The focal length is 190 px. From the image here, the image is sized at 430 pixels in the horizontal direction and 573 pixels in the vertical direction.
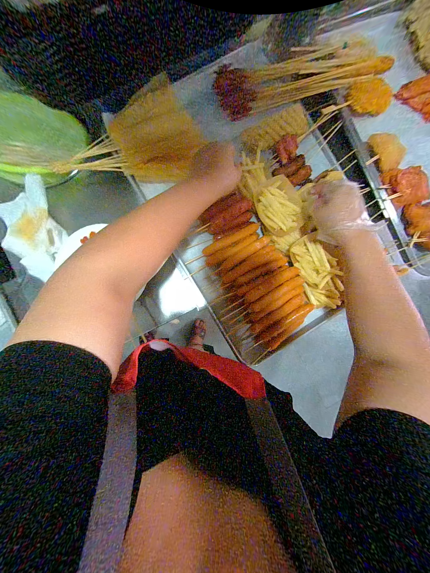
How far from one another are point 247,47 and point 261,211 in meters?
0.331

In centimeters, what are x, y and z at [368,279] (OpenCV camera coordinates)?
(23.0, -1.1, 28.0)

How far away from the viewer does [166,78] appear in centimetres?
35.9

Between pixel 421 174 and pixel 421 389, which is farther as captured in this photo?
pixel 421 174

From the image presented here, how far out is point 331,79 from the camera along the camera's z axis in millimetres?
381

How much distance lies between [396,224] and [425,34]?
429mm

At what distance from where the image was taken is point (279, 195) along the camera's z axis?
14.49 inches

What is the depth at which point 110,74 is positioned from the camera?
0.313 m

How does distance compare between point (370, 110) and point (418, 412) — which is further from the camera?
point (370, 110)

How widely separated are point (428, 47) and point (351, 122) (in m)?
0.260

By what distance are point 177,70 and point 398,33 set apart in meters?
0.511

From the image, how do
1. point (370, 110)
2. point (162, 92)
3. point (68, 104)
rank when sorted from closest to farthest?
point (68, 104) → point (162, 92) → point (370, 110)

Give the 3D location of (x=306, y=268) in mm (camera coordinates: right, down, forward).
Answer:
(182, -37, 372)

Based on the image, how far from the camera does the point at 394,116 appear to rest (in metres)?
0.443

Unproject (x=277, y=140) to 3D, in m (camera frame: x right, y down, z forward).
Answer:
(0.131, -0.303, 0.389)

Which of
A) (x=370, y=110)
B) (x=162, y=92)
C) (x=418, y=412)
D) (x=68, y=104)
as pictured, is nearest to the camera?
(x=418, y=412)

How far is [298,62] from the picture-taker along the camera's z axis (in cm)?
38.4

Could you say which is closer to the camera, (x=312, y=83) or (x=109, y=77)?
(x=109, y=77)

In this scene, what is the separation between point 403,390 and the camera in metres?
0.233

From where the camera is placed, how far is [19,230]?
1.330 feet

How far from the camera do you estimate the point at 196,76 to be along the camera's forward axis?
0.375 meters

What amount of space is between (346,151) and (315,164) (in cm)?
6.6

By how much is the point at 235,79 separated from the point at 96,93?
27.4 centimetres
